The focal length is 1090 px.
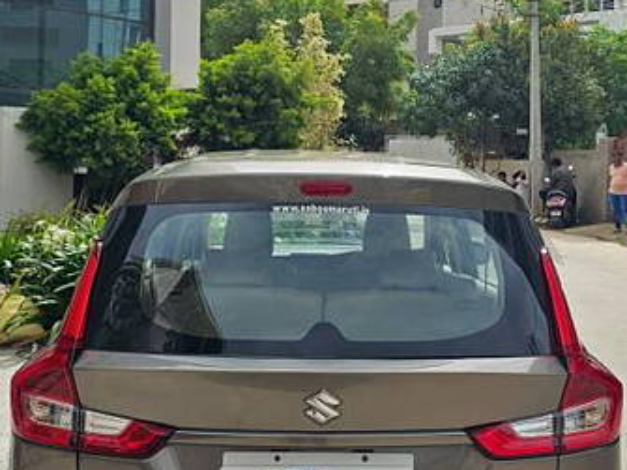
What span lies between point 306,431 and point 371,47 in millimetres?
33896

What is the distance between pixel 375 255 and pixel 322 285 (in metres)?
0.19

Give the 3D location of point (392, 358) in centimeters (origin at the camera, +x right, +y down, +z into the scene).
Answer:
(19, 30, 260)

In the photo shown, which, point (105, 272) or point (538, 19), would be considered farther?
point (538, 19)

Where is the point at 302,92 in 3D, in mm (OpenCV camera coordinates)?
(-179, -2257, 17534)

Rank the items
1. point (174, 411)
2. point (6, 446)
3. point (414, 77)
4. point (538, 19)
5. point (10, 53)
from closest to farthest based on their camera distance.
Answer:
point (174, 411), point (6, 446), point (10, 53), point (538, 19), point (414, 77)

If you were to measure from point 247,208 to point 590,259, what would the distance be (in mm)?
14534

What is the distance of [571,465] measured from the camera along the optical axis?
2.61 m

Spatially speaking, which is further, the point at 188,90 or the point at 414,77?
the point at 414,77

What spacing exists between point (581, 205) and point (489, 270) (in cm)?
2167

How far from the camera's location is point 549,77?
27420 millimetres

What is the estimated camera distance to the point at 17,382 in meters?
2.71

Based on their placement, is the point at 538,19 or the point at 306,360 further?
the point at 538,19

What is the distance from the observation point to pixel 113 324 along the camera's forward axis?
8.86 feet

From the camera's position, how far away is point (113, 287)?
2.77 m

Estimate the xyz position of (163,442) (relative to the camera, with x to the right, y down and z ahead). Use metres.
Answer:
(-0.35, 0.48, 2.51)

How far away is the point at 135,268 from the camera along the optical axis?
111 inches

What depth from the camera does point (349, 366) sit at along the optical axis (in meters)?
2.56

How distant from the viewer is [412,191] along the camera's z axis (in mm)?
2829

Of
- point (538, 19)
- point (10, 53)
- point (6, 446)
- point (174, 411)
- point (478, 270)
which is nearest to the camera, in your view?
point (174, 411)

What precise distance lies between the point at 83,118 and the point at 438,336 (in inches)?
496

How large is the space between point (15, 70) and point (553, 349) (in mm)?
15539

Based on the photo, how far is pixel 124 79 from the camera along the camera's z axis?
15.2 meters
